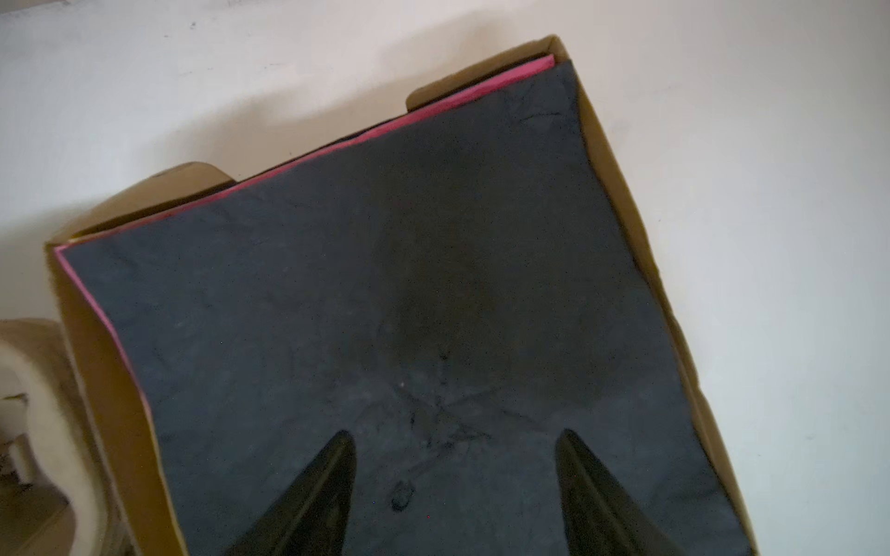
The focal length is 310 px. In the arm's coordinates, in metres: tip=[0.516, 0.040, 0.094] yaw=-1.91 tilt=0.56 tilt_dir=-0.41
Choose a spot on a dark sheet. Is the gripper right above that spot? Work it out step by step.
Dark sheet: pixel (409, 294)
Going straight down, the gripper lands at: (450, 418)
Error right in the picture ≈ -0.016 m
Error up in the picture ≈ 0.045 m
Picture right, in the arm's axes = (cos(yaw), sin(yaw)) = (cos(-1.91), sin(-1.91)) = (-0.333, -0.943)
Picture up, in the arm's axes = (-sin(yaw), cos(yaw)) = (0.943, -0.333)
Move = error right · picture right + error up · picture up = -0.016 · (-0.333, -0.943) + 0.045 · (0.943, -0.333) = (0.048, 0.000) m
Target = tip + move = (0.516, 0.040) + (0.048, 0.000) = (0.564, 0.040) m
Length of the move = √(0.048² + 0.000²) = 0.048 m
Lined up (within 0.02 m)? 0.048 ≥ 0.02, so no
